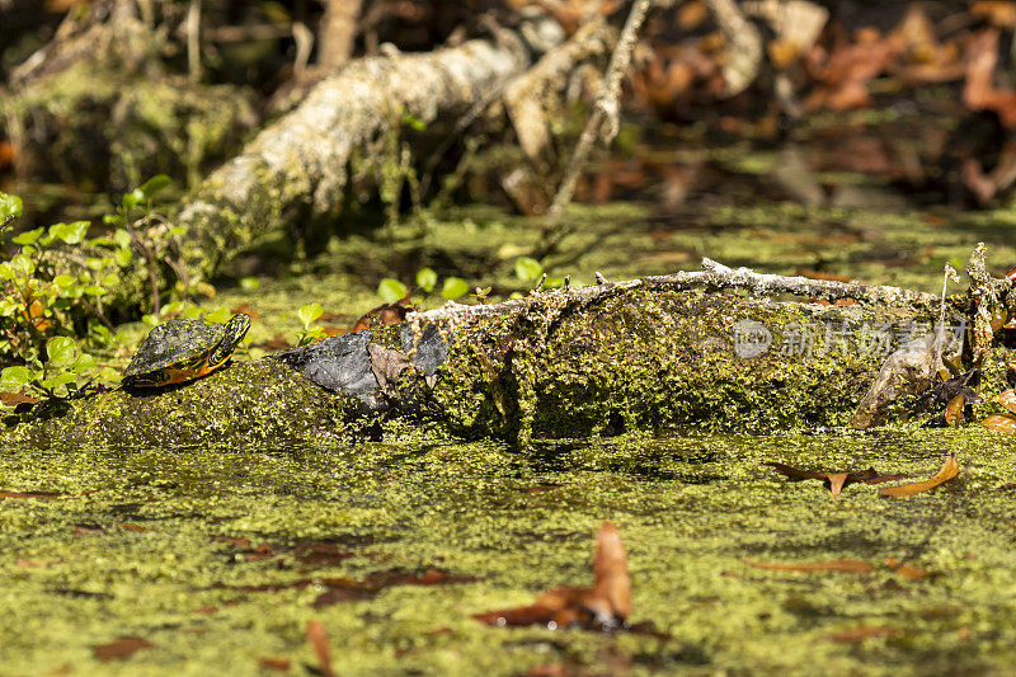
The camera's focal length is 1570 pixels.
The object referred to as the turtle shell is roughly 0.5 ft long.
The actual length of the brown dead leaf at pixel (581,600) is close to 0.4 ft.
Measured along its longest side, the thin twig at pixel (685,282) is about 2.0 ft.
